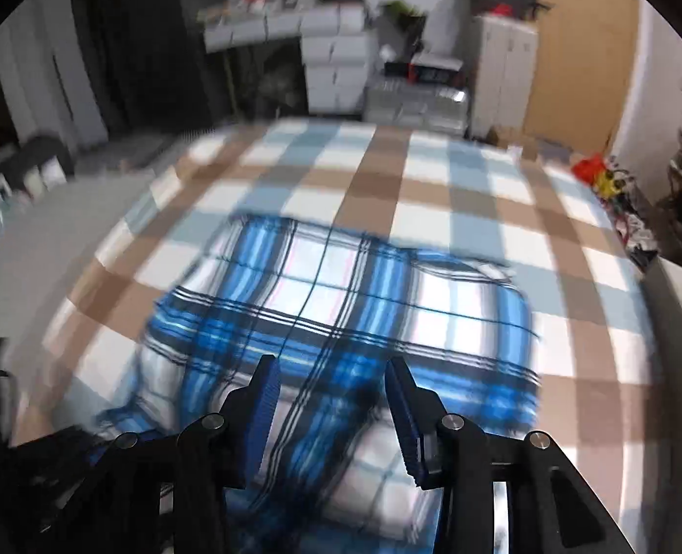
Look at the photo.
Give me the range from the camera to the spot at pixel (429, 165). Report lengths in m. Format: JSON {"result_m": 0.325}
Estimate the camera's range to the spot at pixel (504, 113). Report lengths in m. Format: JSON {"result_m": 1.064}
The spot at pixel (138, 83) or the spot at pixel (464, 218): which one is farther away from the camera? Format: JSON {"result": "spot at pixel (138, 83)"}
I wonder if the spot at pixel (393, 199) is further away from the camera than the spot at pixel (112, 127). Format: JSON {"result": false}
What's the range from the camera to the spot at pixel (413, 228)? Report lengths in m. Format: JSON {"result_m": 0.247}
